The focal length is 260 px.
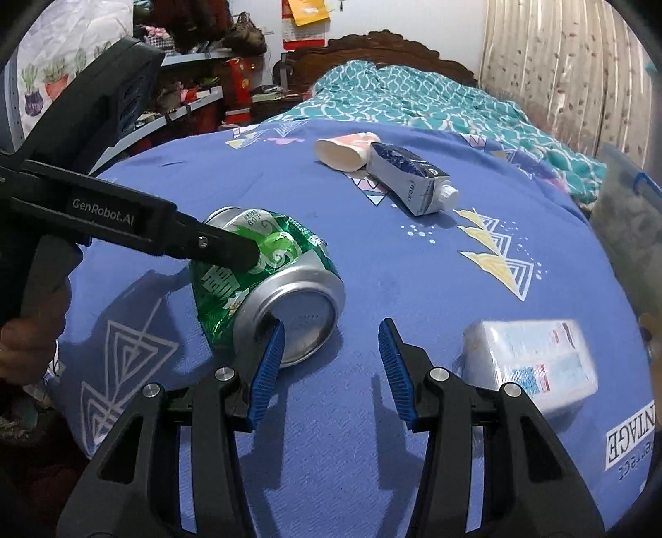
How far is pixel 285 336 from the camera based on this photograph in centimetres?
12.7

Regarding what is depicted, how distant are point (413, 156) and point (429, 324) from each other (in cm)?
20.5

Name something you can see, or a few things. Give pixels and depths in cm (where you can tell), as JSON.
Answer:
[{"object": "can", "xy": [269, 286], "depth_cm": 11.3}, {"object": "white plastic-wrapped tissue pack", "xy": [534, 364], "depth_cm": 10.0}, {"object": "teal patterned quilt", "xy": [414, 99]}, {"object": "white screw cap", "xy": [449, 197], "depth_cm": 23.7}, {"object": "flattened cream paper cup", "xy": [344, 153], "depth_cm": 33.3}]

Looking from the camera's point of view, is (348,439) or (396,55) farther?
(396,55)

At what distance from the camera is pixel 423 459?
3.96 inches

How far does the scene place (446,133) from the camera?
1.711 feet

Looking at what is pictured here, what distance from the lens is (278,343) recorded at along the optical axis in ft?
0.349

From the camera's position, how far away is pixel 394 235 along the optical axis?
0.237 metres

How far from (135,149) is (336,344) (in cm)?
142.2

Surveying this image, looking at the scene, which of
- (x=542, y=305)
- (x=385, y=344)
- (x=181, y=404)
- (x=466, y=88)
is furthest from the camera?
(x=466, y=88)

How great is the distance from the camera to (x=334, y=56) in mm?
1637

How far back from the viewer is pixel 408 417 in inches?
2.62

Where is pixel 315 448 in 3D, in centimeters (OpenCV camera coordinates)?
(-0.8, 9.6, 10.9)

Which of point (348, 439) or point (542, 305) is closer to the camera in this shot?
point (348, 439)

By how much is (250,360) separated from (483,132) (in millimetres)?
928

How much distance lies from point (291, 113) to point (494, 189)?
68.0 cm

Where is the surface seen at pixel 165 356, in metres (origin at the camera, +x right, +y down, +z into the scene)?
(-0.113, 0.062, 0.141)

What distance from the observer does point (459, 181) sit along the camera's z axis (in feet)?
1.138
